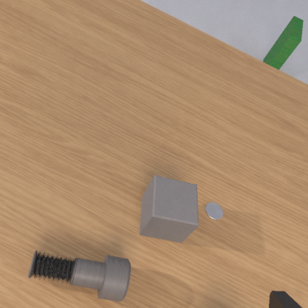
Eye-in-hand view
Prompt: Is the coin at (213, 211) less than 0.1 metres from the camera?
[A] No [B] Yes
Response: [A] No

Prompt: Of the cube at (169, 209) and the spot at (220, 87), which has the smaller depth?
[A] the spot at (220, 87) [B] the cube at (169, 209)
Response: [B] the cube at (169, 209)

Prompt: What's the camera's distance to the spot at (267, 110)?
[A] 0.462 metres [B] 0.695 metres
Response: [A] 0.462 metres

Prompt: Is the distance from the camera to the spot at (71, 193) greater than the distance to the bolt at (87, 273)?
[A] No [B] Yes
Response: [B] Yes

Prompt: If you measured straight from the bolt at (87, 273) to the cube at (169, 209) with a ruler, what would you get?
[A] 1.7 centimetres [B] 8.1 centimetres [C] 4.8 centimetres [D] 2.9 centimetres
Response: [B] 8.1 centimetres

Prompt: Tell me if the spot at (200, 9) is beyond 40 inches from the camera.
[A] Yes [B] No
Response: [A] Yes

